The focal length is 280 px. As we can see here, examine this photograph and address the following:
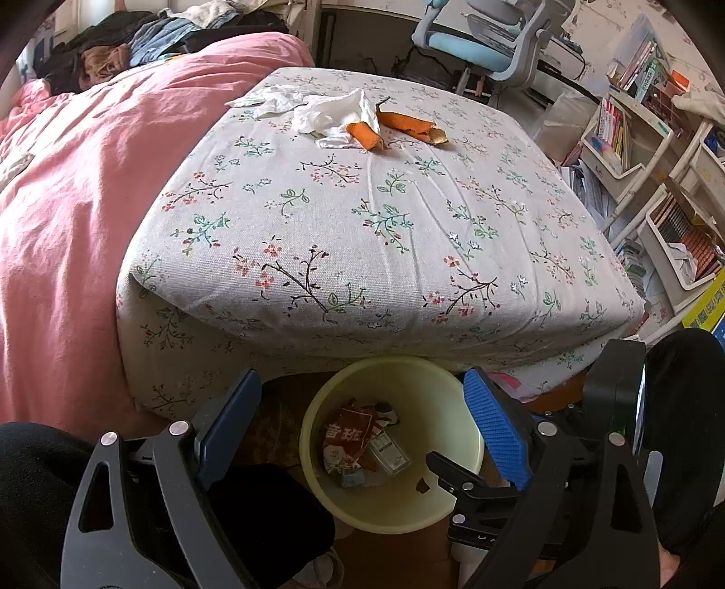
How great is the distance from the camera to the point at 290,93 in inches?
11.77

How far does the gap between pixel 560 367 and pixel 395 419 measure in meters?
0.313

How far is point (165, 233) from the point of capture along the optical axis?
0.517ft

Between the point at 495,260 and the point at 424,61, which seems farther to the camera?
the point at 424,61

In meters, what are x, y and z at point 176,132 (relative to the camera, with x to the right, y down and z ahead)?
(-0.201, -0.177, 0.217)

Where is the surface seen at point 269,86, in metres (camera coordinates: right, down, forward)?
(-0.143, -0.327, 0.330)

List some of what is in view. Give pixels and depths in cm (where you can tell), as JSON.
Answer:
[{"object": "pink bed", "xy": [68, 204]}, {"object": "floral-covered table", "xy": [385, 236], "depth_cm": 18.9}, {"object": "pale yellow bin", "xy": [458, 399]}, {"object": "blue office chair", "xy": [476, 36]}]

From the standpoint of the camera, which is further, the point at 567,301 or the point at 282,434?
the point at 282,434

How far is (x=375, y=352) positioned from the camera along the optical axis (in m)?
0.288

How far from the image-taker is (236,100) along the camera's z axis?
281mm

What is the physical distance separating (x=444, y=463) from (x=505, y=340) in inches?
4.55

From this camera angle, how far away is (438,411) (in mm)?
377

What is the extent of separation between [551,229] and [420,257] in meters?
0.182

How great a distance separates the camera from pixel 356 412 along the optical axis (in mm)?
451

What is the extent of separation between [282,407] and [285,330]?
307 mm

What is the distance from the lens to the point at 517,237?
0.726ft

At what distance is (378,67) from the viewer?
1.207 metres

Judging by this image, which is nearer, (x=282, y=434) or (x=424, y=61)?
(x=282, y=434)
